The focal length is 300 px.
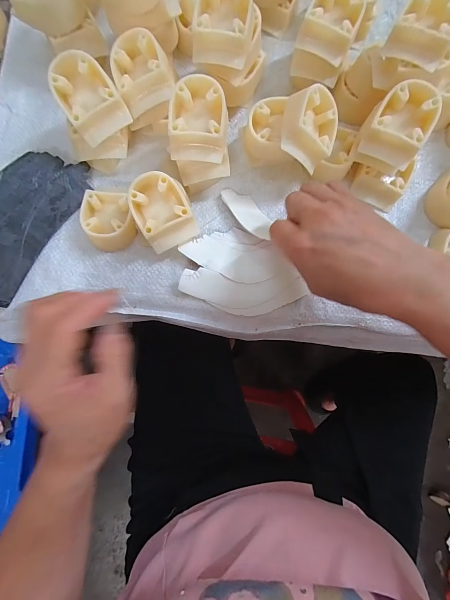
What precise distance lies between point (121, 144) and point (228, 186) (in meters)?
0.11

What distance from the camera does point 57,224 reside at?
279mm

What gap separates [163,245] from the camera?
26.3cm

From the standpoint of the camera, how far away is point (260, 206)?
29.3 cm

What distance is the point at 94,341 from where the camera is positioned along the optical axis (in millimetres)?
183

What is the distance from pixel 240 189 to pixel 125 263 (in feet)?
0.44

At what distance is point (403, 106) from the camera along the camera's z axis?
0.25 meters

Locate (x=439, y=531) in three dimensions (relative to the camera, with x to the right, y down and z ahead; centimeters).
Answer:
(67.4, 72.7, 93.3)

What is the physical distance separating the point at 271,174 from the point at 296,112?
0.07 meters

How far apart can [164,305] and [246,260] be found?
0.09m

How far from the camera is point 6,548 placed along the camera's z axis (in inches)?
8.23

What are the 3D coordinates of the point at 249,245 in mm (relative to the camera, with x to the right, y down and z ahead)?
(23, -51, 280)

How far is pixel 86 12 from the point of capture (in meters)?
0.27

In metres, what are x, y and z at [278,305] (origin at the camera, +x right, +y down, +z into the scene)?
(0.050, 0.006, 0.276)

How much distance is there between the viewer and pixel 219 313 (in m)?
0.28

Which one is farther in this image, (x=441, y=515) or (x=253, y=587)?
(x=441, y=515)

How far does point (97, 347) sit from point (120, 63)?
0.25 metres

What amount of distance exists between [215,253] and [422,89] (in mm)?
212

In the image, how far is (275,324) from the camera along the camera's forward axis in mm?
288

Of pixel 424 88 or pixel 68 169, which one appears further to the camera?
pixel 68 169

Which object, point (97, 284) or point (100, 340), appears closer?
point (100, 340)

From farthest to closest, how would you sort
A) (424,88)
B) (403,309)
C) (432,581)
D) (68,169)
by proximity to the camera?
1. (432,581)
2. (68,169)
3. (424,88)
4. (403,309)

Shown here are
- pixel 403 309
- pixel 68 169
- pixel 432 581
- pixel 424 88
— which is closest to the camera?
pixel 403 309
